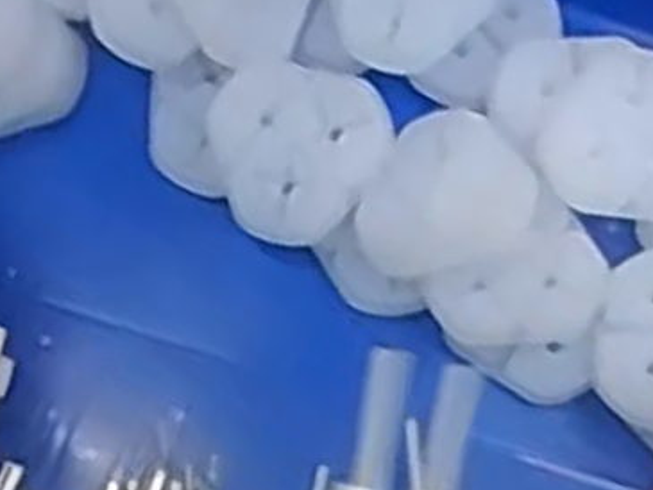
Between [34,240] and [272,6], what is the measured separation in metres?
0.071

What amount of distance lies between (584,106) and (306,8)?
64 mm

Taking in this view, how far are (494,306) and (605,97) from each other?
0.050m

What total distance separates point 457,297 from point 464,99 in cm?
4.7

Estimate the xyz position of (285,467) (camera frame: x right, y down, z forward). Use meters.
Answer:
(-0.009, 0.047, 0.300)

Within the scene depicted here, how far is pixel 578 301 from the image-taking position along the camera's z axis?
296mm

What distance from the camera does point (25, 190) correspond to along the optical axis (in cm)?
31.6

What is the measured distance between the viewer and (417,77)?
0.315 meters

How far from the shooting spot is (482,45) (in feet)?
1.027

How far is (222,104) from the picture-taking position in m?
0.304

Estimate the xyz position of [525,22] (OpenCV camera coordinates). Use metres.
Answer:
(0.044, -0.050, 0.322)

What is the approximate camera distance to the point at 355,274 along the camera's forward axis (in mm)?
304

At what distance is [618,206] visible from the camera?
0.292 metres

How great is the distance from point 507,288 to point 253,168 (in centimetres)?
5.8

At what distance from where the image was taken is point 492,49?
31.3 cm

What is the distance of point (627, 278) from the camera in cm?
29.6

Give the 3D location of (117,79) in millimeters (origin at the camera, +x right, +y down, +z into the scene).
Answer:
(-45, -36, 321)
